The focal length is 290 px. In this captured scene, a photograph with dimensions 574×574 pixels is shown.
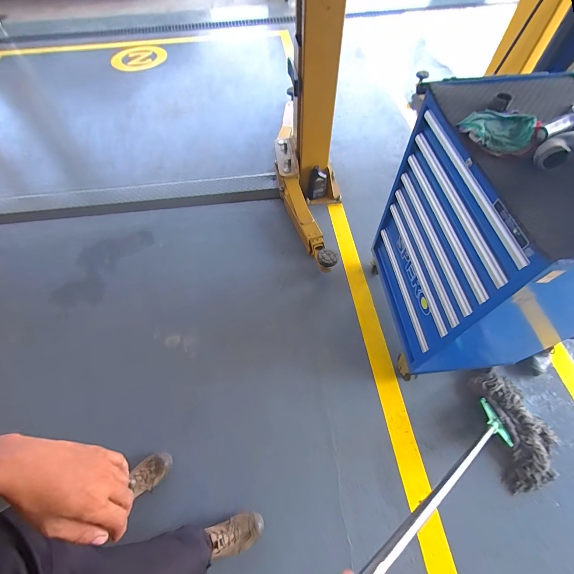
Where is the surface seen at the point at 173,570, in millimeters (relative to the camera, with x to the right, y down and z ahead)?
(-236, 588, 606)

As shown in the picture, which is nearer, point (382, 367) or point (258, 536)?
point (258, 536)

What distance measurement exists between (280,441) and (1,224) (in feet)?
7.206

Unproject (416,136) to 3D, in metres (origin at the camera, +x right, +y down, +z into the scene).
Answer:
(0.455, -0.530, 1.028)

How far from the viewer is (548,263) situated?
22.89 inches

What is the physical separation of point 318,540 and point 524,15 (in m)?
2.611

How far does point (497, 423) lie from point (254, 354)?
109.1cm

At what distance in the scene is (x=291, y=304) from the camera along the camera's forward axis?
1598 millimetres

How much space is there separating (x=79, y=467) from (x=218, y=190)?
75.25 inches

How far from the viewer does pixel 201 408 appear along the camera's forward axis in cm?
140.3

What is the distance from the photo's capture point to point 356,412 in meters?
1.334

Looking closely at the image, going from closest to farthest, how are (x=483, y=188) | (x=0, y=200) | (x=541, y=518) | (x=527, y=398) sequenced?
(x=483, y=188) < (x=541, y=518) < (x=527, y=398) < (x=0, y=200)

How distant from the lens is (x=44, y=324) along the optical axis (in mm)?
1721

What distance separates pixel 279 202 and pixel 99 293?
4.135 feet

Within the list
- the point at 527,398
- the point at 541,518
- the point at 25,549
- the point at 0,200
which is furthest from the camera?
the point at 0,200

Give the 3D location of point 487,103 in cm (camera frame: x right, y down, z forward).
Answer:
(57.7, -52.9, 84.2)

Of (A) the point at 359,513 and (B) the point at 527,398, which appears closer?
(A) the point at 359,513

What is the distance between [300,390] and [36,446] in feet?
3.871

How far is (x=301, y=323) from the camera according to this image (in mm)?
1534

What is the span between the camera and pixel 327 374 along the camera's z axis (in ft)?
4.653

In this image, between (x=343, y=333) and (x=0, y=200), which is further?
(x=0, y=200)

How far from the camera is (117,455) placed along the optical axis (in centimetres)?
40.5

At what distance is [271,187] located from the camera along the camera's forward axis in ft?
6.683
